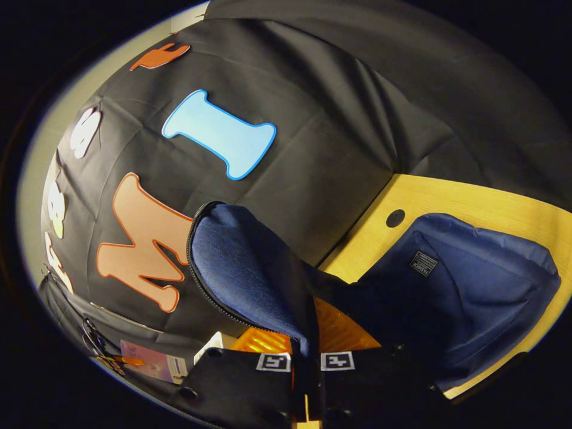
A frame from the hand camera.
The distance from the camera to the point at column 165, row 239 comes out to 41.6 centimeters.
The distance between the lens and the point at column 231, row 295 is 9.0 centimeters.
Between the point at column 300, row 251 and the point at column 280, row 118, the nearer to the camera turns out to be the point at column 280, row 118.
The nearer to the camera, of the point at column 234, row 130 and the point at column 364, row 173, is the point at column 234, row 130.
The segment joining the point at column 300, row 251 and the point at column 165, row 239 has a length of 36.7 centimeters.
